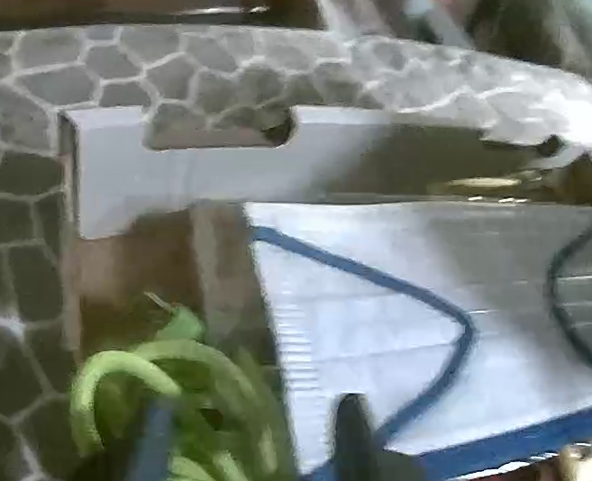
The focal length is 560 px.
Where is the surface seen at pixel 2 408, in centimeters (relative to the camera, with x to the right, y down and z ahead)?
(-10.1, 5.8, 16.7)

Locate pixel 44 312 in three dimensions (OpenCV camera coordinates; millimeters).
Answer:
(-93, 26, 190)

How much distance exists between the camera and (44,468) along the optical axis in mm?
162

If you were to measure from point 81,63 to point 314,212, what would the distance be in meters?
0.155

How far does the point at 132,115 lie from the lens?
171 millimetres

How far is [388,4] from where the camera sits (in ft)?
2.283

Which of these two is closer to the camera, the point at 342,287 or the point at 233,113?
the point at 342,287

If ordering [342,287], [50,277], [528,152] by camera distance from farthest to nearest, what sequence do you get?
1. [528,152]
2. [50,277]
3. [342,287]

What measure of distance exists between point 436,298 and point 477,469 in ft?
0.187

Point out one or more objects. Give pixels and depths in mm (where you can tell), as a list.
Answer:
- green cord (198,398)
- open cardboard box (110,176): 183 mm

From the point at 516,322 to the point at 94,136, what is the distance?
155 millimetres

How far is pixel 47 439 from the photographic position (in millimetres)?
168

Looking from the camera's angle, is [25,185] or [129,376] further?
[25,185]

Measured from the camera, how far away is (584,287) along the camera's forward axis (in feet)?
0.672

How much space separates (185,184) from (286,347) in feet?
0.259

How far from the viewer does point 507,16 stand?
785 mm

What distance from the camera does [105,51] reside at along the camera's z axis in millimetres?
263

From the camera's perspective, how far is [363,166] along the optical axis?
220 millimetres
